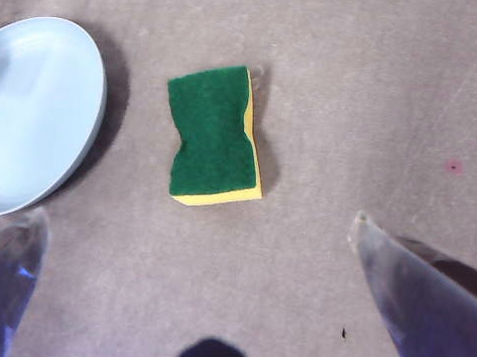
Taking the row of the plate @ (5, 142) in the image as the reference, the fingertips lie below it.
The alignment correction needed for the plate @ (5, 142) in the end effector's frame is 19.3 centimetres left and 9.0 centimetres down.
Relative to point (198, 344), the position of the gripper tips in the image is higher.
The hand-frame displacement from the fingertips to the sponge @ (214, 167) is 0.8 centimetres right, 6.6 centimetres down and 18.3 centimetres forward.
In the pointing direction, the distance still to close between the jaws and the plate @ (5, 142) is 29.2 centimetres.
